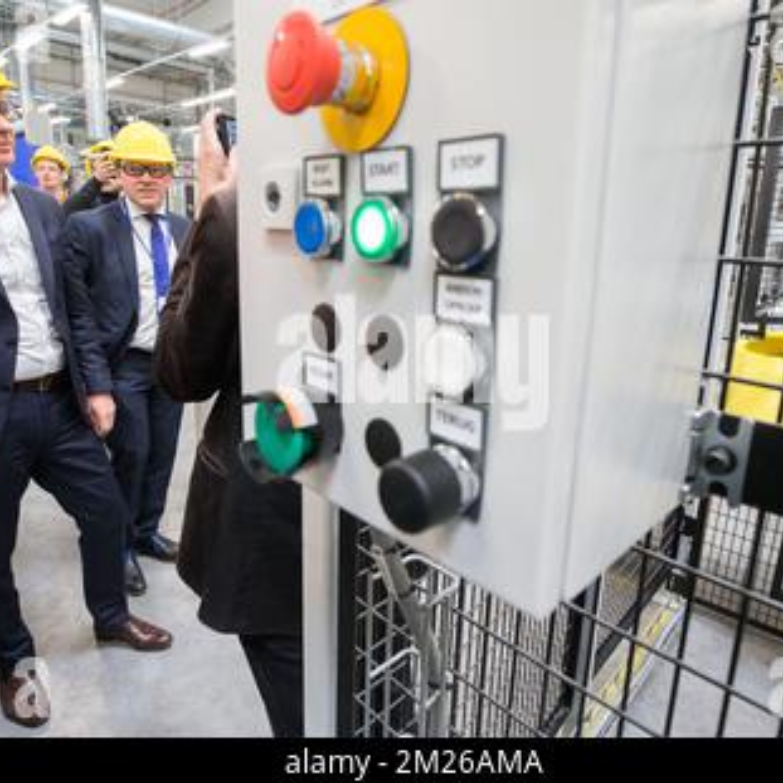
how far away is the brown leather shoe near 137,635 from the camera in this shot
(A) 176.8 in
(B) 93.2 in
=> B
Tell which is farther away: the spot at pixel 328,529 or the spot at pixel 409,124.
(A) the spot at pixel 328,529
(B) the spot at pixel 409,124
=> A
What's the 3D distance the spot at pixel 446,318 to the brown leather shoe near 137,635?
(A) 77.9 in
(B) 46.0 in
=> A
